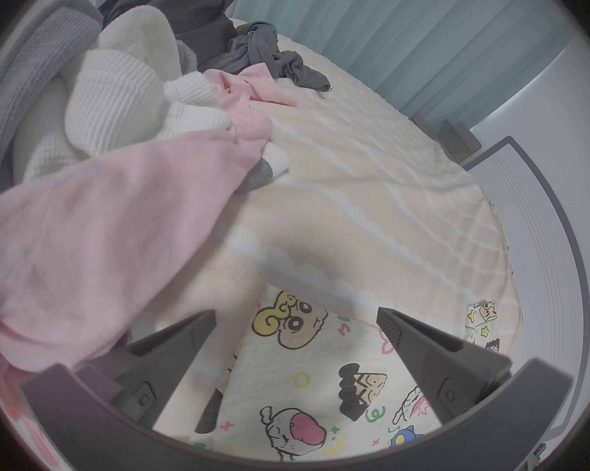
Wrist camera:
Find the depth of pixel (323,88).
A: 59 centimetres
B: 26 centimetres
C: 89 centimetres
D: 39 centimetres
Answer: B: 26 centimetres
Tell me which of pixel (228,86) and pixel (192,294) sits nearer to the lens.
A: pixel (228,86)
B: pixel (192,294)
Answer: B: pixel (192,294)
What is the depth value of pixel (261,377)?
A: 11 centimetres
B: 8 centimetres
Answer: B: 8 centimetres
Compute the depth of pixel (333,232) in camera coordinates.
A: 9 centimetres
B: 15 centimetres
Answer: B: 15 centimetres
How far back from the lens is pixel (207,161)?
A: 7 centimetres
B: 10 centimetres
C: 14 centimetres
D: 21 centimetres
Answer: A: 7 centimetres
